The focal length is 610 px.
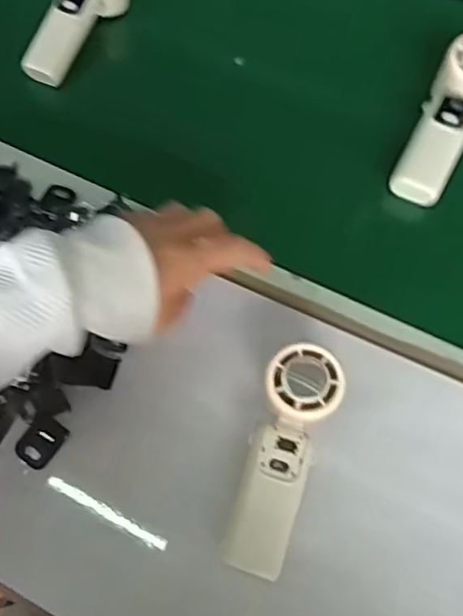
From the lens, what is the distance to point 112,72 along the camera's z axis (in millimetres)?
725

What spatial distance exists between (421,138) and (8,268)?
415 millimetres

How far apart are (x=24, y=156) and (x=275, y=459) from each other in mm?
383

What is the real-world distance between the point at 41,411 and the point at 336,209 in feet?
1.13

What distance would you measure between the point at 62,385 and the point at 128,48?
44.1cm

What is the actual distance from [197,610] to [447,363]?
10.87 inches

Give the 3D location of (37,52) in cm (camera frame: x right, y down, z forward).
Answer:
(-19.9, -25.7, 61.5)

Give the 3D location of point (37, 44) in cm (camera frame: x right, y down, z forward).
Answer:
(-19.7, -26.5, 61.4)

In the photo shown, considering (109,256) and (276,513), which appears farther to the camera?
(276,513)

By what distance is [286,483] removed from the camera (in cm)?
43.8

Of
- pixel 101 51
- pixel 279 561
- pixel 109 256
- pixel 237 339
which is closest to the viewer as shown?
pixel 109 256

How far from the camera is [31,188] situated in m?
0.58

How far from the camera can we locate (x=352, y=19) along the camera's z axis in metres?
0.71

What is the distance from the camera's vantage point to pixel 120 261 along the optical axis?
1.213 feet

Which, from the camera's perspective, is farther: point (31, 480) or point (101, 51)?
point (101, 51)

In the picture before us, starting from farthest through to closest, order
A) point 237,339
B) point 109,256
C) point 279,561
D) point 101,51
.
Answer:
point 101,51
point 237,339
point 279,561
point 109,256

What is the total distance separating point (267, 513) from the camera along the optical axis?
43.3cm

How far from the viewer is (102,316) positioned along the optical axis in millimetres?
357

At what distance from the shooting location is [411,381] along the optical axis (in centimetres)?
50.7

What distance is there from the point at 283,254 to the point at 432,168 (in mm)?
163

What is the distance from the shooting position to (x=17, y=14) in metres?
0.72

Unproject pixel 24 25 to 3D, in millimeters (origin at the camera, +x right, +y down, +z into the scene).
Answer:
(-248, -334, 720)

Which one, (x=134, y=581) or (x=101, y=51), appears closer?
(x=134, y=581)
